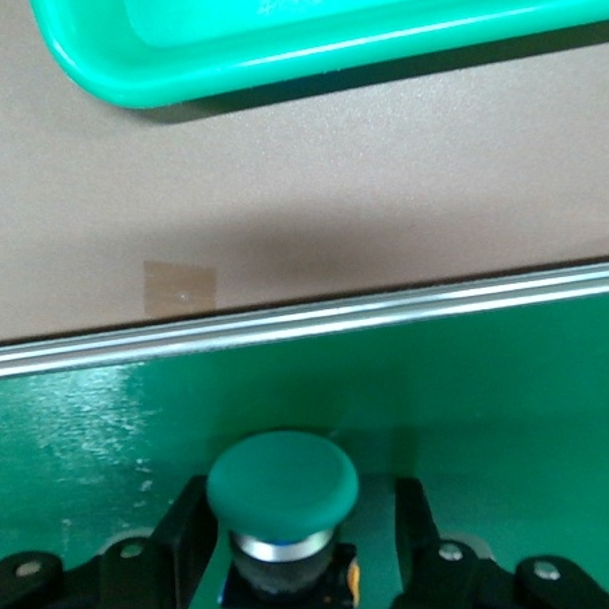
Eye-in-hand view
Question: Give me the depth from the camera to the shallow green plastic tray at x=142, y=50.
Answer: 0.178 m.

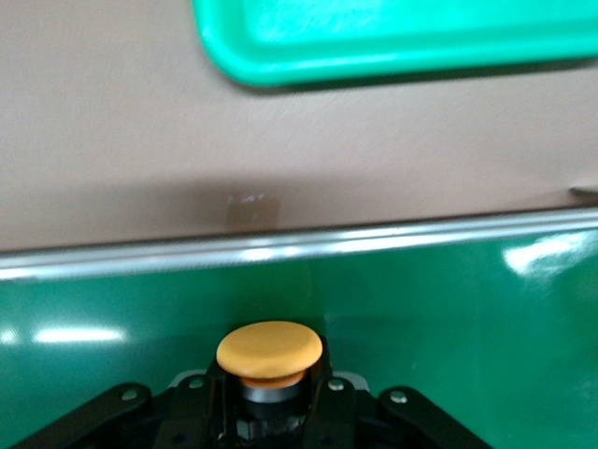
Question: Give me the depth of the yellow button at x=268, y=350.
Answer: 0.129 m.

